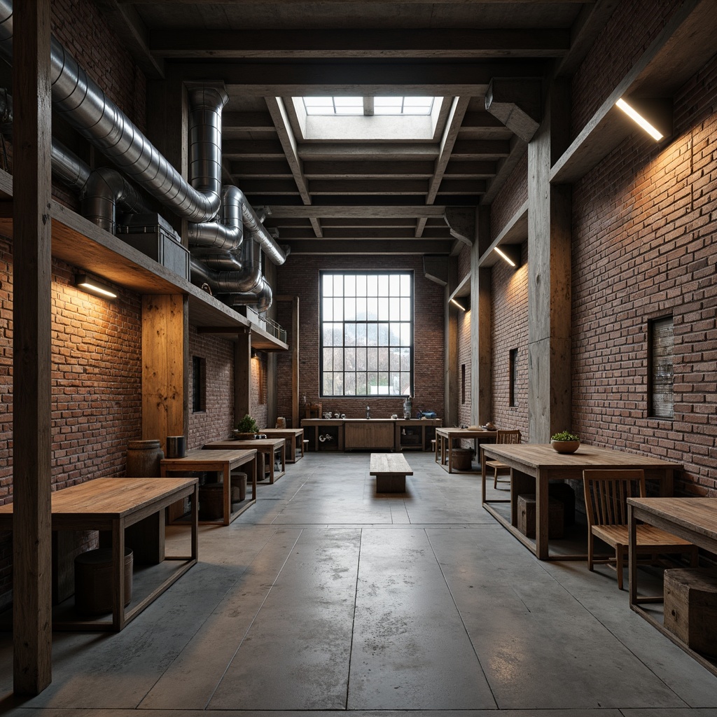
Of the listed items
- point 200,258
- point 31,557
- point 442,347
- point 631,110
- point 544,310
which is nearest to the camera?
point 31,557

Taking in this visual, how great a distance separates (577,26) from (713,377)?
454 centimetres

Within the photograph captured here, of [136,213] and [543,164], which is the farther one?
[543,164]

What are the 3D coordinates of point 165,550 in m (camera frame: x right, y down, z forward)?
(-1.89, 1.88, 5.20)

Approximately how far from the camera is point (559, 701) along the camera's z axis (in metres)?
2.59

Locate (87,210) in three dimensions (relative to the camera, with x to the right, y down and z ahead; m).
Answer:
(-2.62, -1.43, 5.12)

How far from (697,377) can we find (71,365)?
5409 mm

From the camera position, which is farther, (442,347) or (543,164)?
(442,347)

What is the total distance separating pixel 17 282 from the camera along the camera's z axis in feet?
8.89

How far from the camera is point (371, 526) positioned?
6.08 m

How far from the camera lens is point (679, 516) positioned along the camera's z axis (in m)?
3.15

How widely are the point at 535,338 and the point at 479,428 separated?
359cm

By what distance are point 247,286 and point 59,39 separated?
18.4 ft

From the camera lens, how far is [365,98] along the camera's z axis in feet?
29.6

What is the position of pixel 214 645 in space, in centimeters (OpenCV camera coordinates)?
(-87, 173, 319)

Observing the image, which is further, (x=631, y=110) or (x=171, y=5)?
(x=171, y=5)

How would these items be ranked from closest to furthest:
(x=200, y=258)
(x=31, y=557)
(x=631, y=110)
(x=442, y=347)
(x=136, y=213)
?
(x=31, y=557)
(x=631, y=110)
(x=136, y=213)
(x=200, y=258)
(x=442, y=347)

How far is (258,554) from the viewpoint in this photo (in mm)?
5039

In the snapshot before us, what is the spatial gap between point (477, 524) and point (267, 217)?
8968mm

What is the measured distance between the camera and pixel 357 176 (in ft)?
33.9

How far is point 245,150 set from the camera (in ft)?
31.2

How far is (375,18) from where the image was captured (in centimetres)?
642

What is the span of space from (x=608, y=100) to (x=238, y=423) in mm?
7412
